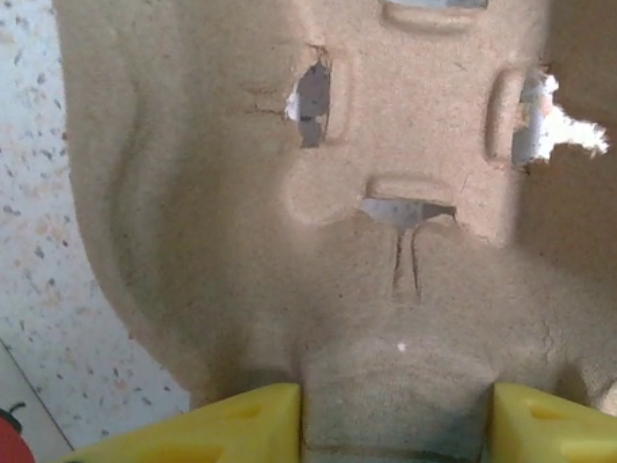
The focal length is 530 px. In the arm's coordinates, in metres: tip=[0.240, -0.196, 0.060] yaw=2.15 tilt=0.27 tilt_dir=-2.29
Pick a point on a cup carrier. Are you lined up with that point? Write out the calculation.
Cup carrier: at (413, 123)
Spot straight below the gripper: (394, 410)
Gap right in the picture ≈ 0.002 m
Gap up in the picture ≈ 0.048 m
Picture right, in the arm's axes = (cos(yaw), sin(yaw)) = (cos(2.15), sin(2.15)) = (-0.547, 0.837)
Picture up, in the arm's axes = (-sin(yaw), cos(yaw)) = (-0.837, -0.547)
Move = gap right × picture right + gap up × picture up = 0.002 × (-0.547, 0.837) + 0.048 × (-0.837, -0.547) = (-0.041, -0.025) m
Goal = tip + move = (0.240, -0.196) + (-0.041, -0.025) = (0.199, -0.221) m
Distance to move = √((-0.041)² + (-0.025)²) = 0.048 m
Lined up (within 0.02 m)? 0.048 ≥ 0.02, so no
